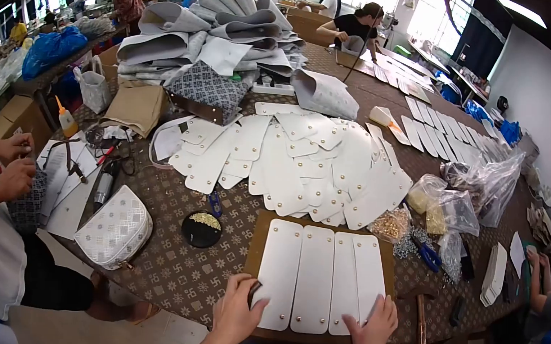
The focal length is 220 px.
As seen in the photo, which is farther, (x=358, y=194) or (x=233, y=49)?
(x=233, y=49)

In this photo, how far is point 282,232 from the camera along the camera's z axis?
53.4 cm

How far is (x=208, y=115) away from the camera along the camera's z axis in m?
0.70

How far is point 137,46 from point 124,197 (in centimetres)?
68.9

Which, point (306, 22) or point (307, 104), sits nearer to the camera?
point (307, 104)

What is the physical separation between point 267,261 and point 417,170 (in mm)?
721

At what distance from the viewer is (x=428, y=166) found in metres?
0.83

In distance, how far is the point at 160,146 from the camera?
637 mm

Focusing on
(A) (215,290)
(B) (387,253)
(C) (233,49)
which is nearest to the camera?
(A) (215,290)

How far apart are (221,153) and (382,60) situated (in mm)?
2360

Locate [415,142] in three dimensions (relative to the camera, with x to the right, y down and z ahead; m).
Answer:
(0.679, -0.138, 0.912)

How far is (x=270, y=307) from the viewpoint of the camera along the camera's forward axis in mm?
409

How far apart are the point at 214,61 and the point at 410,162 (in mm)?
895

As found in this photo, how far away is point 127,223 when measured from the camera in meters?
0.40

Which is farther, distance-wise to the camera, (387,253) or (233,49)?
(233,49)

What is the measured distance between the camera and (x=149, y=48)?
699 millimetres

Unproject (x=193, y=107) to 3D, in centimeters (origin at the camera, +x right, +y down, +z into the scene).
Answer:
(-29.4, -23.2, 73.5)

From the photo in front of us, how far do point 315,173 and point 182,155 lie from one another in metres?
0.39

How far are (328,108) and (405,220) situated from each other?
0.51 meters

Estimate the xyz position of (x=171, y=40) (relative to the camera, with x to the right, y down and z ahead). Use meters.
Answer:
(-0.424, -0.541, 0.715)

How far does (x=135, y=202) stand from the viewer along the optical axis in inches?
17.11

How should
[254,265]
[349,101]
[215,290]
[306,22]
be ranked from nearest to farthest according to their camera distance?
[215,290] → [254,265] → [349,101] → [306,22]

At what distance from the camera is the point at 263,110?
83.6cm
